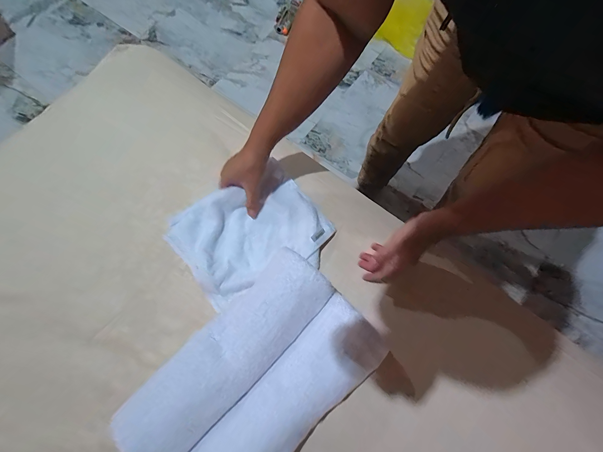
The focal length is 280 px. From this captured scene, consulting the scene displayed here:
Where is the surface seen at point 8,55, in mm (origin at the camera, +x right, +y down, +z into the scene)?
(-1261, -737, 1227)

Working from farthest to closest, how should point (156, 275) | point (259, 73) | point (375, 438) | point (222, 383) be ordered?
point (259, 73)
point (156, 275)
point (375, 438)
point (222, 383)

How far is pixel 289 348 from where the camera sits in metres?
0.41

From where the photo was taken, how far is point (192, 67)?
1.25 meters

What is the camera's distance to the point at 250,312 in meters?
0.40

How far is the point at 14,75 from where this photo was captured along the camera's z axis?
1.22 metres

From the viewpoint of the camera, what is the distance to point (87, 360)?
46.5 centimetres

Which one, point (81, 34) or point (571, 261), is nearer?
point (571, 261)

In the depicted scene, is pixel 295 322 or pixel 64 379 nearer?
pixel 295 322

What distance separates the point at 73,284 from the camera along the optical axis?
503 mm

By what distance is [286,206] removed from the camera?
0.54 metres

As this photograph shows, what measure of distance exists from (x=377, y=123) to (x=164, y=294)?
1.05 m

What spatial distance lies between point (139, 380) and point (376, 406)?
14.82 inches

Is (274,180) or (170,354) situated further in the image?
(274,180)

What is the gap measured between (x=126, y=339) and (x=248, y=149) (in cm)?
37.8

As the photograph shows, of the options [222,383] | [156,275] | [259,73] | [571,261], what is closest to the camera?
[222,383]

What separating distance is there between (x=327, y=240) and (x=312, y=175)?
14.5 cm

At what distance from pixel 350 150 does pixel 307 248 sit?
30.14 inches

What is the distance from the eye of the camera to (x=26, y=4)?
54.03 inches

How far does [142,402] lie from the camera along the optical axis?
1.196 ft

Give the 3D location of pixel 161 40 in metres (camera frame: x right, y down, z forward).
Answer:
(-0.626, -0.832, 1.275)

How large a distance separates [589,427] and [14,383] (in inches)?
52.66

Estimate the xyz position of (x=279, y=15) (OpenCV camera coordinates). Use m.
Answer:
(-0.101, -0.966, 1.307)
